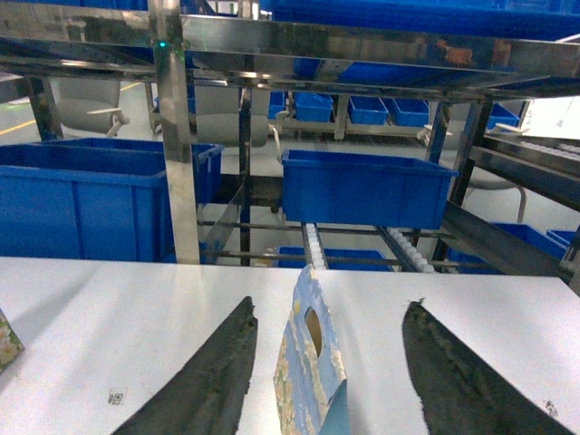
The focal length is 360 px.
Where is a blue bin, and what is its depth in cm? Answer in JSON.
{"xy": [331, 188], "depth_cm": 97.3}
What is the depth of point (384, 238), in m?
1.01
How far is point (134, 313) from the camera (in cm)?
48.1
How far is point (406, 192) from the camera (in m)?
0.99
